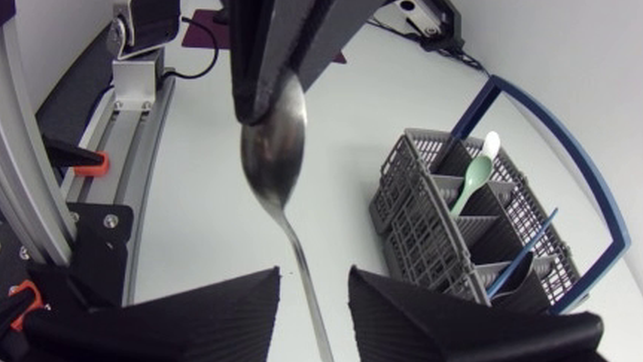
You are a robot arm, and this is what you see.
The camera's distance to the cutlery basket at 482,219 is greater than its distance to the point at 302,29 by 0.201 m.
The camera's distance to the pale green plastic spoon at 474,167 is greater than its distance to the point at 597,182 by 0.128 m.
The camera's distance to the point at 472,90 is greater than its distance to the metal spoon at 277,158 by 0.743 m.
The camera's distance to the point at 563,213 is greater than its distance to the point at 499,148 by 0.164 m.
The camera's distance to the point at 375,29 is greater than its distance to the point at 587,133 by 0.319 m.
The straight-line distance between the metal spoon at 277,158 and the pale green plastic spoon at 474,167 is 0.278 m.
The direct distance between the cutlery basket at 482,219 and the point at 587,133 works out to 0.651 m.
